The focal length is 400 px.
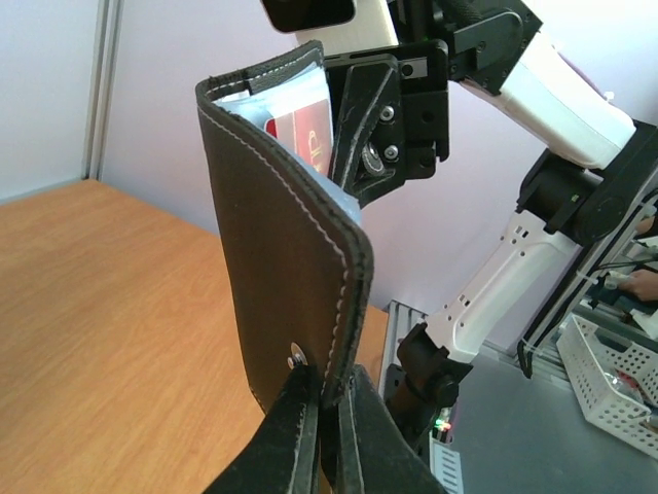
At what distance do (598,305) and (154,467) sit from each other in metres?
1.259

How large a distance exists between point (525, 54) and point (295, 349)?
29.8 cm

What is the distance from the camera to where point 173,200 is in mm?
876

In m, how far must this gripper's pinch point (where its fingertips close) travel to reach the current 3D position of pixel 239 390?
0.472

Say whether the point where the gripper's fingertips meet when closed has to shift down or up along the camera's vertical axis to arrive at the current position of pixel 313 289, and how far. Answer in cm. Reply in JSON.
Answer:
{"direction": "up", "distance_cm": 2.5}

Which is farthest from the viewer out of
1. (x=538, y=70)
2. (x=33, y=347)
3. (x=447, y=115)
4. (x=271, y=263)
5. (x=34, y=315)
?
(x=34, y=315)

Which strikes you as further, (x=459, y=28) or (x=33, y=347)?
(x=33, y=347)

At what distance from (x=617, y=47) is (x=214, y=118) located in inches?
29.78

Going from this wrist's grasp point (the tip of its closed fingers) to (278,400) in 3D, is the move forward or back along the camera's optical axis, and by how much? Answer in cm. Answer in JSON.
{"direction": "back", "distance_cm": 2.1}

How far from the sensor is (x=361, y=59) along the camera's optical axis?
0.198m

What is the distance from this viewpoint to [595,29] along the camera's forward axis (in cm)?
61.5

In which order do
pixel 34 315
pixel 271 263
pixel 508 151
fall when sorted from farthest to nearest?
1. pixel 508 151
2. pixel 34 315
3. pixel 271 263

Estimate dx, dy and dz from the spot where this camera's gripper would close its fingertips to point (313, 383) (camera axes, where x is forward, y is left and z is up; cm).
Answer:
(-1.3, 0.3, 0.5)

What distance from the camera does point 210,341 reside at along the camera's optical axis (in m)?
0.582

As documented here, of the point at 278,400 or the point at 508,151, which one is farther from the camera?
the point at 508,151

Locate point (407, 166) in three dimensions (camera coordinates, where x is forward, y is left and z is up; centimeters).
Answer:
(22.2, -4.5, 4.3)

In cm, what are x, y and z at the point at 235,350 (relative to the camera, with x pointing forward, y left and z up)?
(58.5, 13.1, -15.5)

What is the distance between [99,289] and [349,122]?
554 millimetres

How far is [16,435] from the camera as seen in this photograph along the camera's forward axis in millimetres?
386

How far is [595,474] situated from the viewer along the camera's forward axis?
61.9 centimetres

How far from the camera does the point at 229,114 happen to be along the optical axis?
9.8 cm

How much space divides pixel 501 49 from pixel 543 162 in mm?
209

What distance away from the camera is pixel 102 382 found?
46.5cm

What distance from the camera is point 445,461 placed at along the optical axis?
1.767 ft

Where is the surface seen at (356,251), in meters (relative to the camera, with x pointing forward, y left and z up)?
(0.066, -0.005, -0.001)

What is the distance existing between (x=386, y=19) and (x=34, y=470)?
46.8cm

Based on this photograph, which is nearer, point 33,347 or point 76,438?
point 76,438
